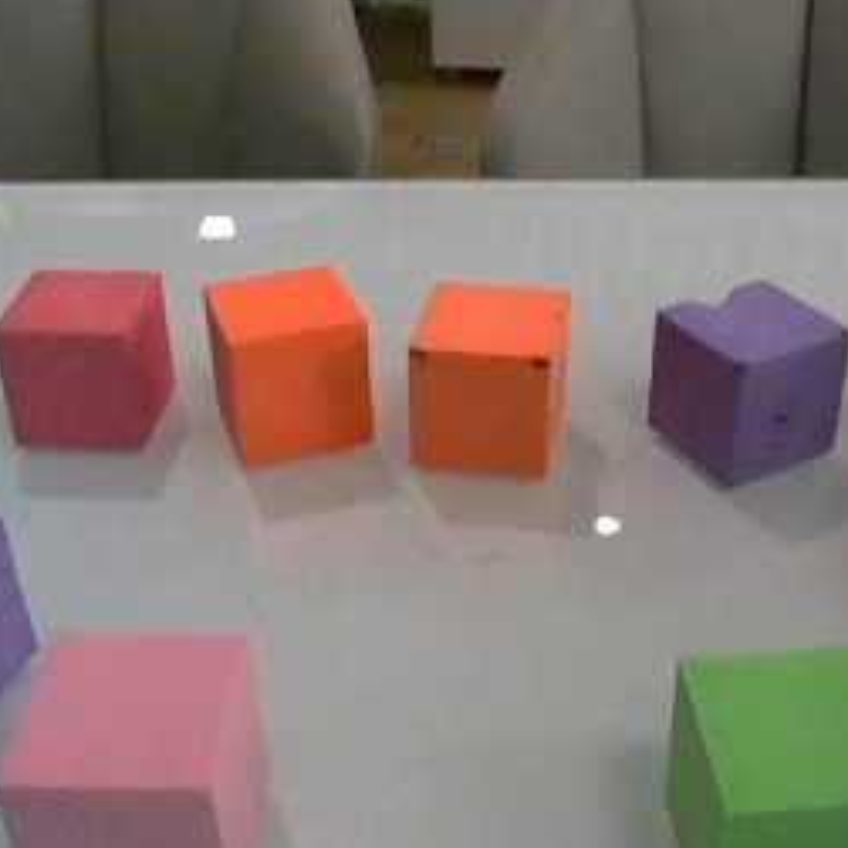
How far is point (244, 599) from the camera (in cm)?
52.0
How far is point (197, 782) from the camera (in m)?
0.353
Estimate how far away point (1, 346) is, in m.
0.576
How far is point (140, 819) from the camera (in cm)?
35.4
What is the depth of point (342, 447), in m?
0.599
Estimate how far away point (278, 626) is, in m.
0.501
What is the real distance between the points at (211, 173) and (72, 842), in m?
0.758
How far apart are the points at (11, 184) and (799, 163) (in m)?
0.614
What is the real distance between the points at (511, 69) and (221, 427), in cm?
47.0
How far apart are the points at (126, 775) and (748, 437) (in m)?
0.310
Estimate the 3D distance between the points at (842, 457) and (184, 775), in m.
0.345
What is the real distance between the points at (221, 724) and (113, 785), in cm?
3.4
